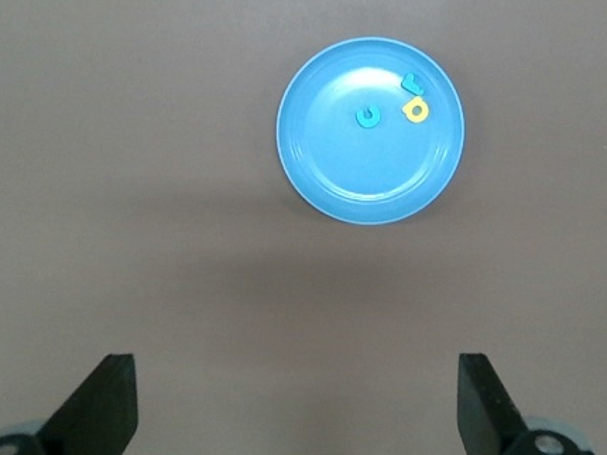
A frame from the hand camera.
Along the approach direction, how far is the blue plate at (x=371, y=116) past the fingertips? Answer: 43.6 cm
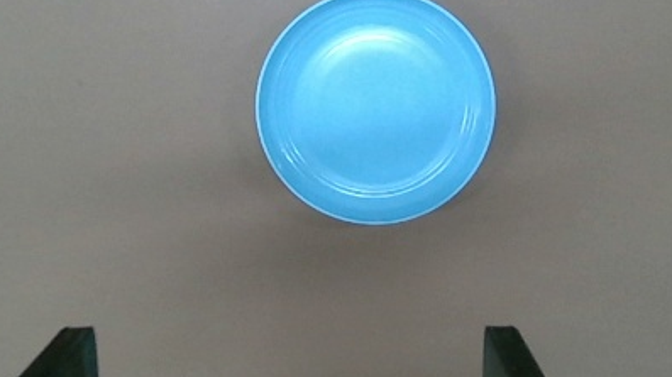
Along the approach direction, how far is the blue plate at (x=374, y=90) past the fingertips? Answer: 40.0 cm
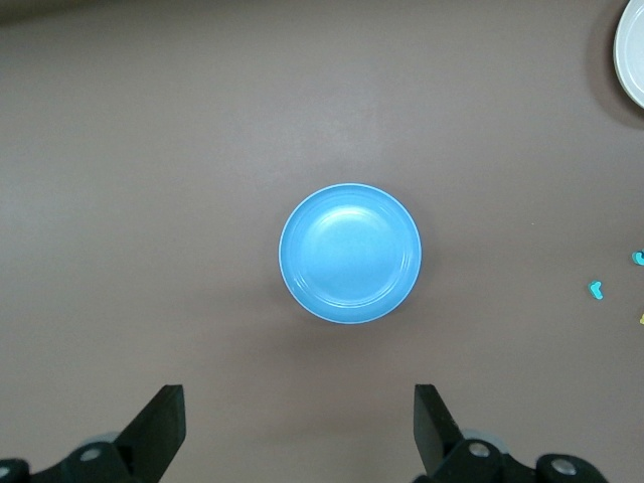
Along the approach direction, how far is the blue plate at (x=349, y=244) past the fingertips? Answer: 40.0 cm
